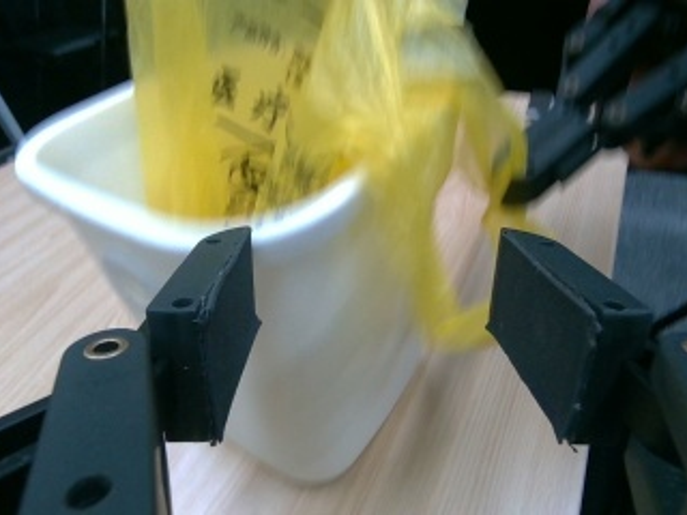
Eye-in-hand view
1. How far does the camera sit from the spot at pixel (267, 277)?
Maybe 11.5 cm.
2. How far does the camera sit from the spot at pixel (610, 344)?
Maybe 7.2 cm.
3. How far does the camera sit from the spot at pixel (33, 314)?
Maybe 32.2 cm.
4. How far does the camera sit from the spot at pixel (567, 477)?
Maybe 20.7 cm.
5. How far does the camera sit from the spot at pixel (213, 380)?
Maybe 7.6 cm.
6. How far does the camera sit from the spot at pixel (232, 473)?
Maybe 22.3 cm.
